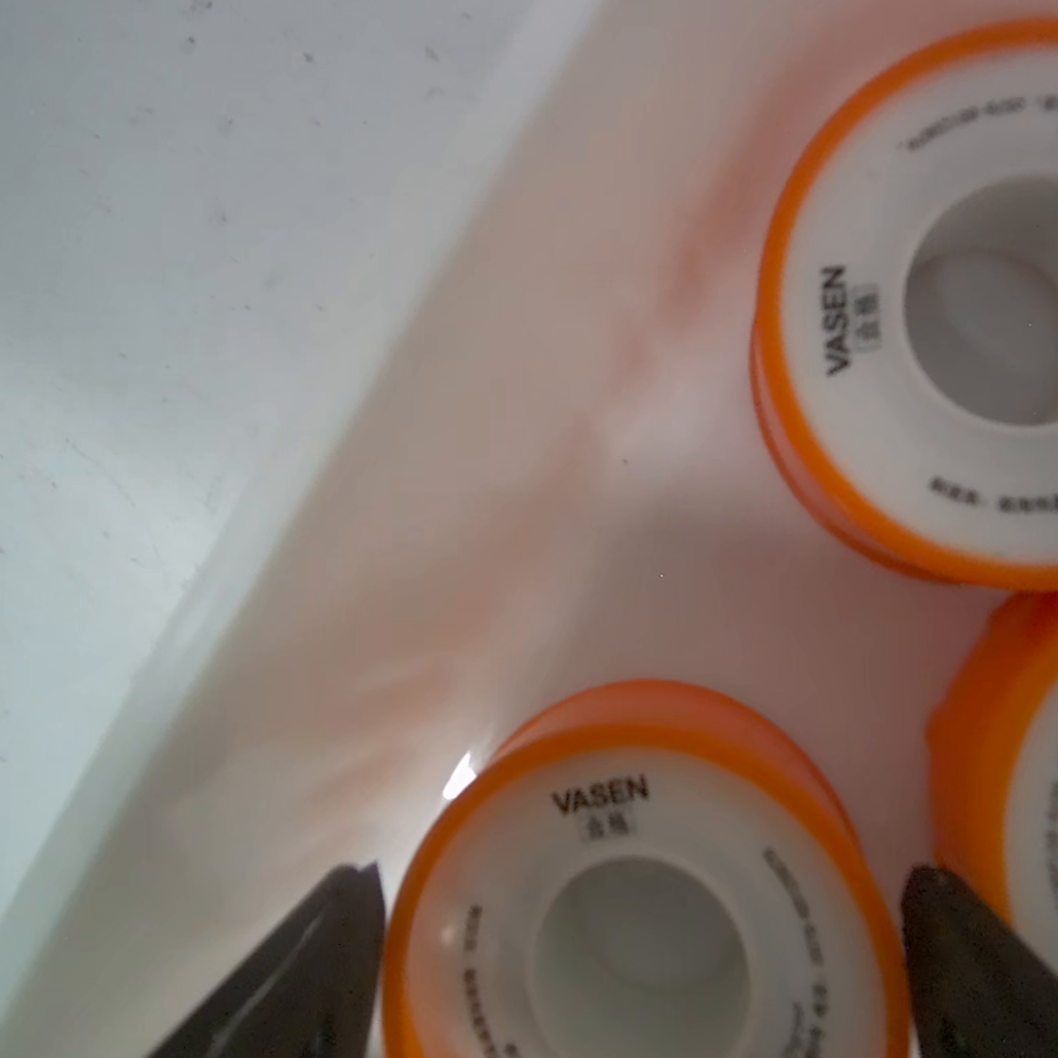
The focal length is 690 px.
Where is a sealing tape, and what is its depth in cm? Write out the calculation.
Position in the image: (755, 1023)
Edge pixels: (395, 907), (885, 907)
Size in the image = 885 - 395 = 490 px
Physical size ≈ 6.0 cm
Depth = focal length * physical size / size in the image = 690 * 6.0 / 490 = 8.4 cm
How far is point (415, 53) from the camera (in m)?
0.135
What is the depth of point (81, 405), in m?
0.145
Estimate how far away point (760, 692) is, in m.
0.119
